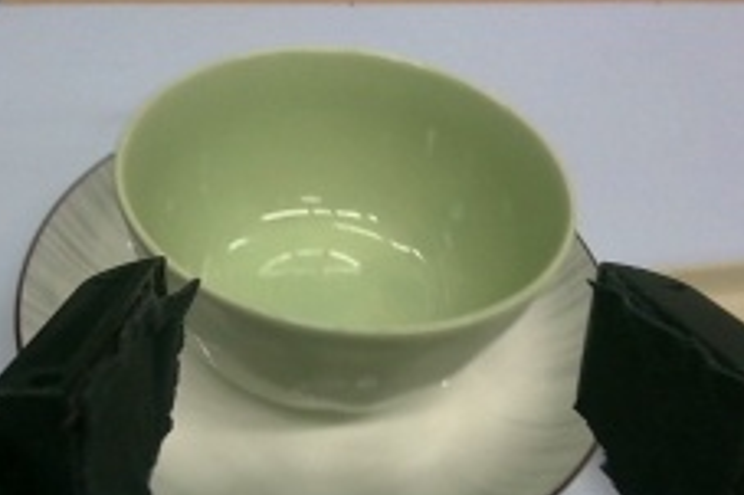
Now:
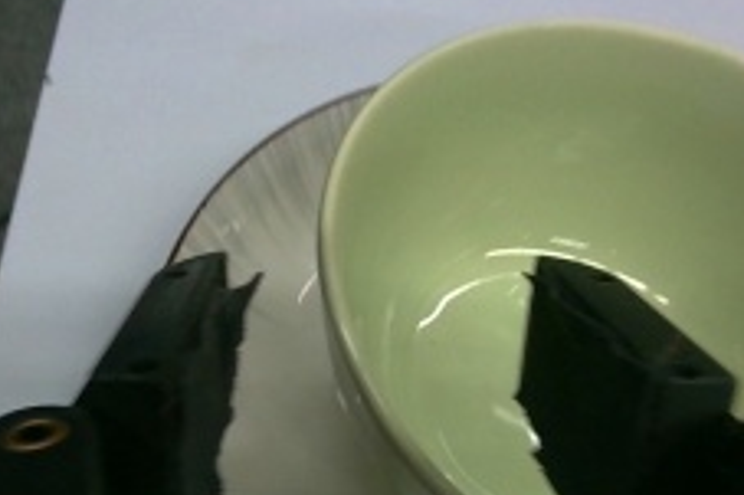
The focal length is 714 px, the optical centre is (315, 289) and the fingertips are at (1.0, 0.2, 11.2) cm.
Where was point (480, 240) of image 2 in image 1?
[249, 205]
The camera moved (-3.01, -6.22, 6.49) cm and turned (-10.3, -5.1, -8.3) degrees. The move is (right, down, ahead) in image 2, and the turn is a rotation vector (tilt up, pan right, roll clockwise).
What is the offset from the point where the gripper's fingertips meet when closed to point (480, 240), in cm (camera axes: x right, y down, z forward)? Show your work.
In image 1: (249, 205)
Lens distortion: small
With the camera's turn undone = (249, 205) rotated by (10.3, 5.1, 8.3) degrees = (334, 67)
Shift in y = 67 − 240 = -173 px
Pixels from centre = 67 − 289 = -222 px
Depth = (focal length × move down − pixels from centre × move ahead) / shift = (714 × (-6.22) − (-222) × 6.49) / (-173) = (-4441.08 − (-1440.78)) / (-173) = -3000.3 / (-173) = 17.3 cm
Right of the camera = (x − centre x) × depth / focal length = (480 − 315) × 17.3 / 714 = 4.0 cm
Down from the camera = (y − centre y) × depth / focal length = (240 − 289) × 17.3 / 714 = -1.2 cm
From the fingertips = (right, down, depth) − fingertips = (4.0, -1.2, 17.3) − (1.0, 0.2, 11.2) = (3.0, -1.4, 6.1) cm
Between the fingers? no
